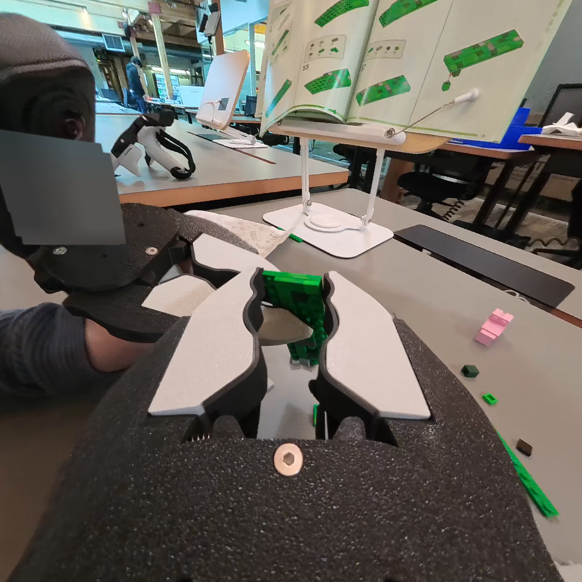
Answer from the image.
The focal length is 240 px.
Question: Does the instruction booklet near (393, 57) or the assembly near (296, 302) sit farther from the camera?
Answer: the instruction booklet

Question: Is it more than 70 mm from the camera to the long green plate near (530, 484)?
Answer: yes

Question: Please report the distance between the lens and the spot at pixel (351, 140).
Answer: about 367 mm

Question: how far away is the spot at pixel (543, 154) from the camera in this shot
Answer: about 1268 mm

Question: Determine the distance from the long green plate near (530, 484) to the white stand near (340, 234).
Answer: about 378 mm

